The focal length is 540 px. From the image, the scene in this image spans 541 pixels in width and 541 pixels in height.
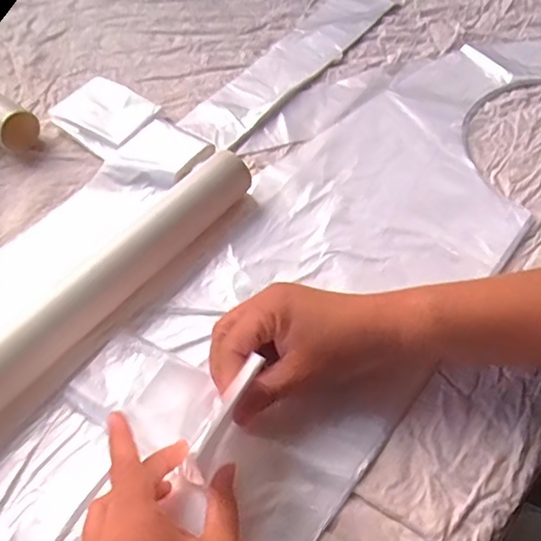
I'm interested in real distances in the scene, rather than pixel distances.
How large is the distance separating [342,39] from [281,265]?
0.29 metres

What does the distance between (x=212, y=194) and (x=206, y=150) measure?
0.06m

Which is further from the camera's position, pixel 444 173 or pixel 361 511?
pixel 444 173

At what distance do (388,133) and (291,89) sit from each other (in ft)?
0.36

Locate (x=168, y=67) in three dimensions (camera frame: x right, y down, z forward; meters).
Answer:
(-0.105, -0.210, 0.559)

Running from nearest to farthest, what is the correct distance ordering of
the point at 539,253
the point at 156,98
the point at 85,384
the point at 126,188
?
the point at 85,384 → the point at 539,253 → the point at 126,188 → the point at 156,98

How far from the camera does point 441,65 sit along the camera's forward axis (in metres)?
0.54

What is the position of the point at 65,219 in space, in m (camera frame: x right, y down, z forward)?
(-0.166, -0.042, 0.440)

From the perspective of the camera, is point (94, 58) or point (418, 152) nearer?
point (418, 152)

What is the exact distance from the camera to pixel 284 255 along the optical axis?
0.41m

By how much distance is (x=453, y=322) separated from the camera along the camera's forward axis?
306 mm

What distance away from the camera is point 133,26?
0.61 m

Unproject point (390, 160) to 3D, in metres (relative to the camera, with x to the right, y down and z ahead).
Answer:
(0.104, -0.096, 0.470)

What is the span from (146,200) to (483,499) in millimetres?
322

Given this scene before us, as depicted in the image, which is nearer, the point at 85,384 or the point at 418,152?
the point at 85,384

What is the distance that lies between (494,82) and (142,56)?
0.36 m

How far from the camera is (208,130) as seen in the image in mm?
492

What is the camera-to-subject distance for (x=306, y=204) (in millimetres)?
442

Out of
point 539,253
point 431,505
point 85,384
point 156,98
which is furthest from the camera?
point 156,98

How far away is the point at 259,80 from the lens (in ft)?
1.77

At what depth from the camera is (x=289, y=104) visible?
0.52 meters

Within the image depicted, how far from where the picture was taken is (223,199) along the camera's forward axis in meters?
0.43

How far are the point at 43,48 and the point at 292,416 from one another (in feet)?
1.59
